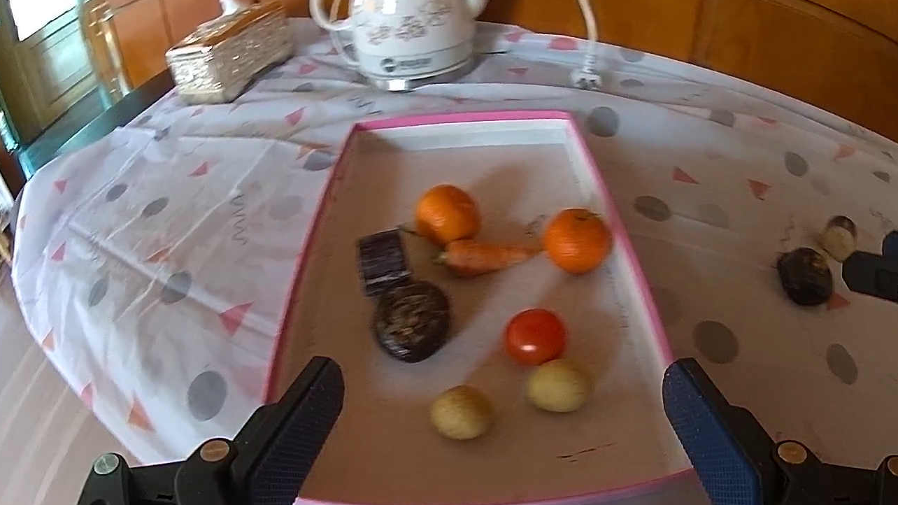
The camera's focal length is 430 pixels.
Were the dark round fruit at x=414, y=315 and the gold tissue box at x=216, y=62 placed side by side, the wider one would be the gold tissue box.
the carrot is the destination; in depth from the camera, the gold tissue box at x=216, y=62 goes closer
toward the dark round fruit at x=414, y=315, the camera-relative depth direction for the pink-rimmed tray at x=526, y=166: closer
In this picture, the gold tissue box at x=216, y=62 is positioned, with respect to the pink-rimmed tray at x=526, y=166, to the left.
Left/right direction to push the dark round fruit at x=414, y=315 to the gold tissue box at x=216, y=62: left.
Which way the gold tissue box at x=216, y=62 moves to reach the carrot, left or right in the image: right.
